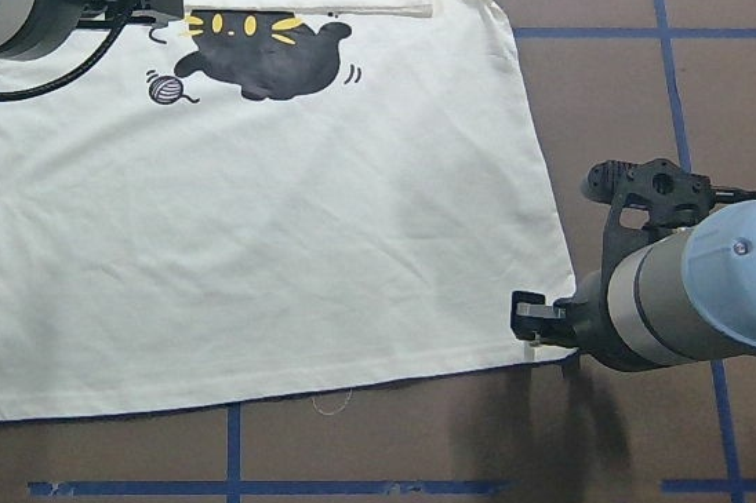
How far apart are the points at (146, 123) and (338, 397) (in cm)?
29.0
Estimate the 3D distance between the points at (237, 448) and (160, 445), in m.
0.061
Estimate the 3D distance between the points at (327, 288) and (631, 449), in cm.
27.2
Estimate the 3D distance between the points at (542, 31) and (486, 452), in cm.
38.6
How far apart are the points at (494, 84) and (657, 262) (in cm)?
35.1
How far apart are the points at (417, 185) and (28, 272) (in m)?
0.343
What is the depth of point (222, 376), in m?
0.783
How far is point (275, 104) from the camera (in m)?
0.869
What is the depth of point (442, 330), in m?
0.798
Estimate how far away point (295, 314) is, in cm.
80.3
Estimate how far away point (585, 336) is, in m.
0.648
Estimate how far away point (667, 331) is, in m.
0.553
